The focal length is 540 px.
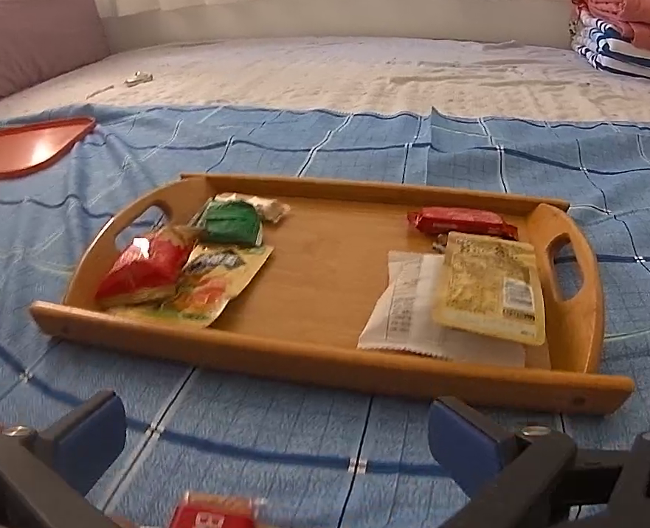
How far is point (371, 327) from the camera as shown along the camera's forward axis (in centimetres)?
31.3

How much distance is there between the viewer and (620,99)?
0.924 m

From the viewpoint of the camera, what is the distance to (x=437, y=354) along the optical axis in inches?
11.61

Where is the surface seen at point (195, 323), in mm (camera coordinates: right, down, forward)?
(-77, 36, 324)

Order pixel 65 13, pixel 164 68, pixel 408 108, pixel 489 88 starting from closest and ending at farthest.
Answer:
pixel 408 108, pixel 489 88, pixel 164 68, pixel 65 13

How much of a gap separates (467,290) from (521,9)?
4.748ft

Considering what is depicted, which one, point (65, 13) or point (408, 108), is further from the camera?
point (65, 13)

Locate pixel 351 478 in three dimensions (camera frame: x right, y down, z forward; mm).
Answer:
(14, 102, 248)

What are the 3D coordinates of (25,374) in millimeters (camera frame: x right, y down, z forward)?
(-190, 72, 311)

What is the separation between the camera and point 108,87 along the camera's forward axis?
1141mm

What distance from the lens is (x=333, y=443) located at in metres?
0.269

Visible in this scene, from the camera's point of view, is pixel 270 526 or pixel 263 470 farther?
pixel 263 470

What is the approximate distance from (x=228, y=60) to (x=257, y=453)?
124.7 centimetres

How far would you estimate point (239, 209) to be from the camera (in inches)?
17.41

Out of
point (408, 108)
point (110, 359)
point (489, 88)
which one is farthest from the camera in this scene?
point (489, 88)

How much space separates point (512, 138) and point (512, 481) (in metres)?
0.684

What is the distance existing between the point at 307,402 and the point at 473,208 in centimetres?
26.8

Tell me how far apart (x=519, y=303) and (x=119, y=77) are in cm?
124.3

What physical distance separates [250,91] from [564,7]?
3.463ft

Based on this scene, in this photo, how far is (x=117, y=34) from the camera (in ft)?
5.527

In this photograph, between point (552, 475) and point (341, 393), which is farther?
point (341, 393)

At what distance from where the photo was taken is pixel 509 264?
34.6 centimetres

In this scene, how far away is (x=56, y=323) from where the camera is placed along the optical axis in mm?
333
